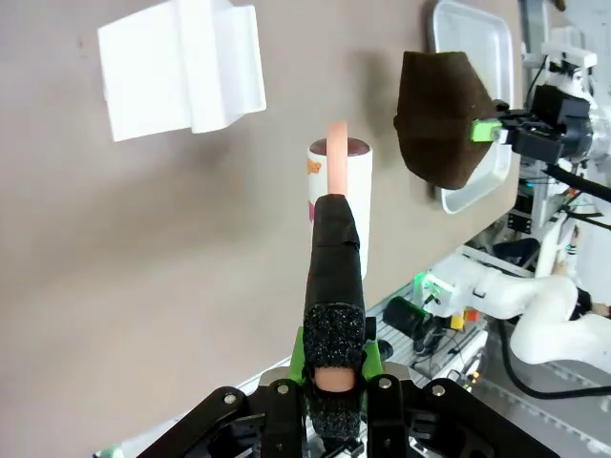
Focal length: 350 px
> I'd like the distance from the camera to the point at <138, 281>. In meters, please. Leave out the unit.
0.312
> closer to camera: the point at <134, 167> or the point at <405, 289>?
point at <134, 167>
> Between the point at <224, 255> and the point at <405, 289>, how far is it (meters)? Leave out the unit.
0.617
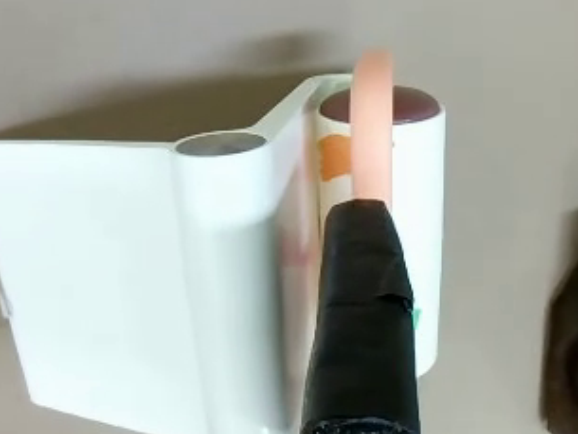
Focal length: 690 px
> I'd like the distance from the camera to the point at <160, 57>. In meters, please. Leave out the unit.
0.231
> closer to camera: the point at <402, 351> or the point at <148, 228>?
point at <402, 351>
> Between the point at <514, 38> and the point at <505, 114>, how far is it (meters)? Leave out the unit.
0.035
